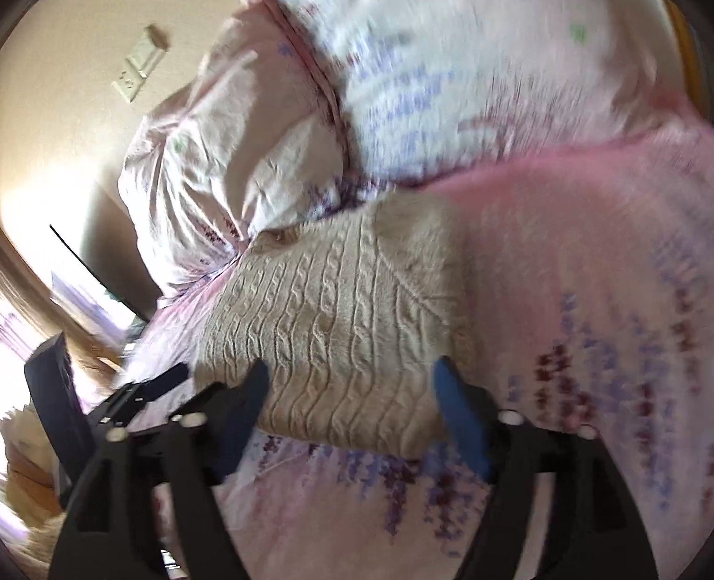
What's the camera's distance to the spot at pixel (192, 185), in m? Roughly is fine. 0.34 m
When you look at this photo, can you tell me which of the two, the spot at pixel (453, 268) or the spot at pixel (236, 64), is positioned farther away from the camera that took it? The spot at pixel (236, 64)
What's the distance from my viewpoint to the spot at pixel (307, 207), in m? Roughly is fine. 0.34 m
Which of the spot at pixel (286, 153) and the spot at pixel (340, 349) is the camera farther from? The spot at pixel (286, 153)
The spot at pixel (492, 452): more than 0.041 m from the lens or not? Yes
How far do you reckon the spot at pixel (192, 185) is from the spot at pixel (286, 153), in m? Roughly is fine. 0.15 m
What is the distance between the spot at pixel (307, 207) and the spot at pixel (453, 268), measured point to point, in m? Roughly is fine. 0.24 m
